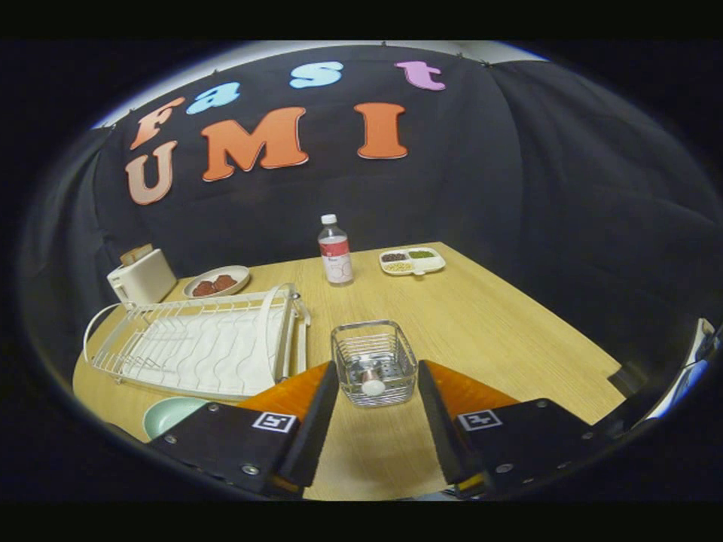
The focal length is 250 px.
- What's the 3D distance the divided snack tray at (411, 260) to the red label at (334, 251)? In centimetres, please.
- Somewhere around 20.8 cm.
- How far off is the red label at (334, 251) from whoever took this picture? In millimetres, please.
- Estimated at 482 mm.
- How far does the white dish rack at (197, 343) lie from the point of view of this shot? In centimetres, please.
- Its depth is about 35.5 cm.
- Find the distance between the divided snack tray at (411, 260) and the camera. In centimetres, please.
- 59.4 cm.
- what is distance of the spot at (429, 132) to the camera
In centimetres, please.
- Its depth is about 59.9 cm.
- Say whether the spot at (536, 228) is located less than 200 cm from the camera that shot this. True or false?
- true
